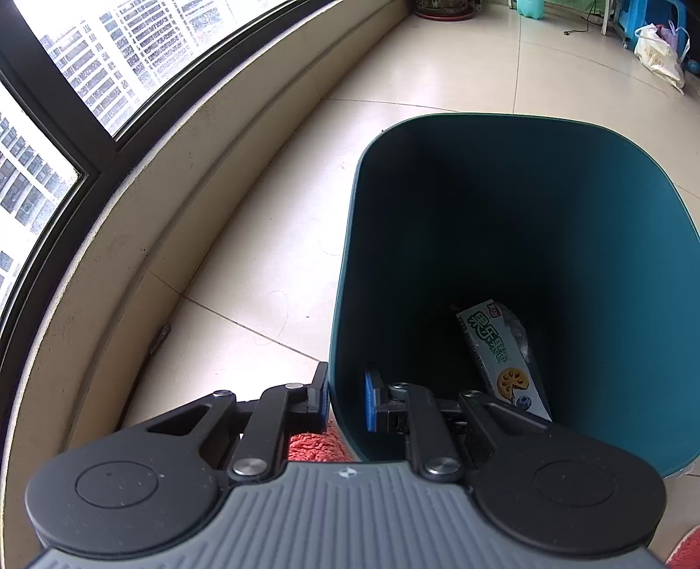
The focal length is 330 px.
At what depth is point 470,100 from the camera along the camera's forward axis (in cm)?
59.8

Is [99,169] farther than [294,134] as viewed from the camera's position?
No

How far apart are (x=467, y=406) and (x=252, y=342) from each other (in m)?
0.411

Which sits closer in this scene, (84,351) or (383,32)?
(84,351)

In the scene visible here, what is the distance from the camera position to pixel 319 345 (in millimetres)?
431

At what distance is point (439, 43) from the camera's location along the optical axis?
76.6 centimetres

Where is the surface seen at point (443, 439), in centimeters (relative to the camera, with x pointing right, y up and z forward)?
(2.2, -3.5, 6.8)

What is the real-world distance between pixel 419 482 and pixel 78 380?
536mm

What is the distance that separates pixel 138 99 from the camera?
386 millimetres

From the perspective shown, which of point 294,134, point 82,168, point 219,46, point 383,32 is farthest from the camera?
point 383,32

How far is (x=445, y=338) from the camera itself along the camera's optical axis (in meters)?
0.376

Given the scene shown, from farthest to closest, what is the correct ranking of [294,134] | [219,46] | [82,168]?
1. [294,134]
2. [219,46]
3. [82,168]

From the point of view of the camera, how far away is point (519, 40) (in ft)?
2.414

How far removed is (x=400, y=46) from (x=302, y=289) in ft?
2.791

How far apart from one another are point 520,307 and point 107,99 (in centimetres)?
66.8

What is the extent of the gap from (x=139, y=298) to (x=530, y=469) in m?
0.540

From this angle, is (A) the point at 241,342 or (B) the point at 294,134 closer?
(A) the point at 241,342

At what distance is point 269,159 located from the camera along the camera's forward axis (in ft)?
2.034

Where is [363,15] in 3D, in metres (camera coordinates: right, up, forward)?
(0.045, 0.819, 0.704)

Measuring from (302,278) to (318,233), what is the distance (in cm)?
8.2

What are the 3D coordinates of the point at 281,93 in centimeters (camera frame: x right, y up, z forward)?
(-13.9, 40.8, 57.4)

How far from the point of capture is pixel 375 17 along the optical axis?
0.755 meters

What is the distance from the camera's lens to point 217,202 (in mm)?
538
